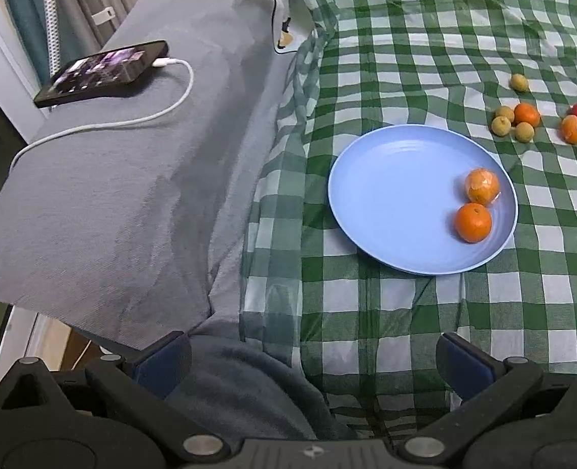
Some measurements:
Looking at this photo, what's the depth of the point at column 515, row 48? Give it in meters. Around 0.508 meters.
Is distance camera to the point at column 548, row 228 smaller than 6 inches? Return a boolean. False
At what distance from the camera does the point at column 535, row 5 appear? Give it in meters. Approximately 0.502 meters.
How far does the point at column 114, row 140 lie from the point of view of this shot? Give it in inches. Somewhere near 11.2 inches.
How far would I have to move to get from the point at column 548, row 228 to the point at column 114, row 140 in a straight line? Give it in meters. approx 0.429 meters
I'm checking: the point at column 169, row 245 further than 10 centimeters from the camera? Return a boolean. True
